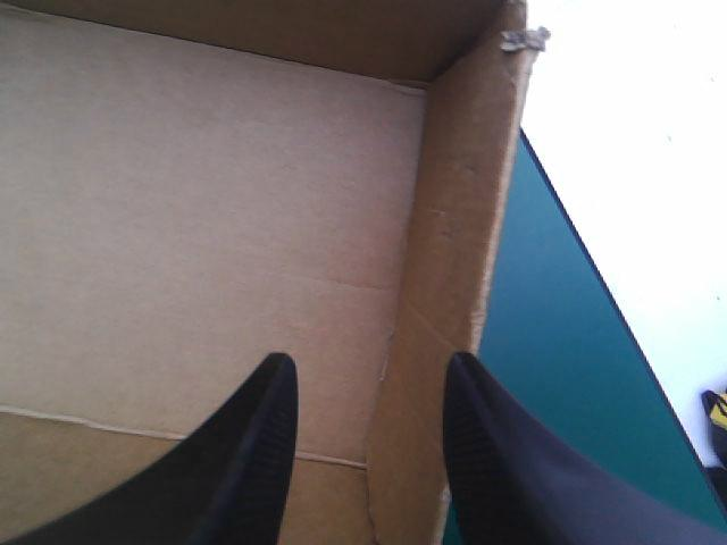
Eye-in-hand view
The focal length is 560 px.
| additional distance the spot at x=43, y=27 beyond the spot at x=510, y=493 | 6.5 inches |
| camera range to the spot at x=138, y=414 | 10.0 inches |
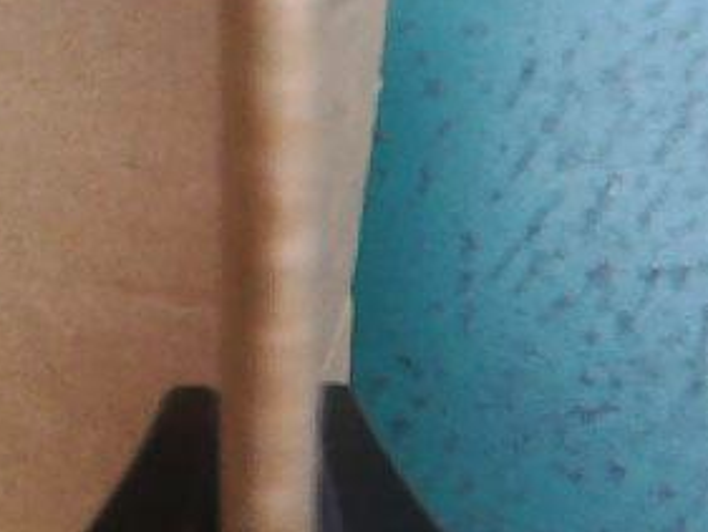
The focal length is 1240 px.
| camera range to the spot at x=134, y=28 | 6.2 inches |
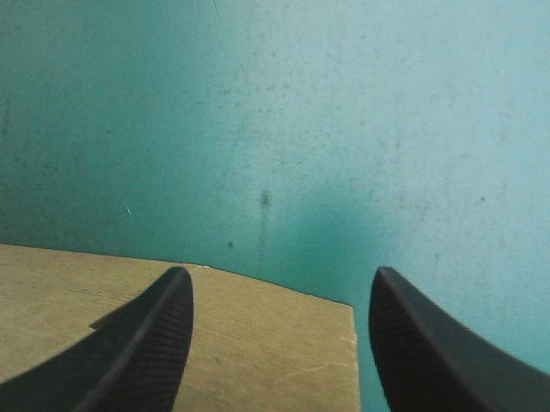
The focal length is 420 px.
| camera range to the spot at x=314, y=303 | 10.4 inches |
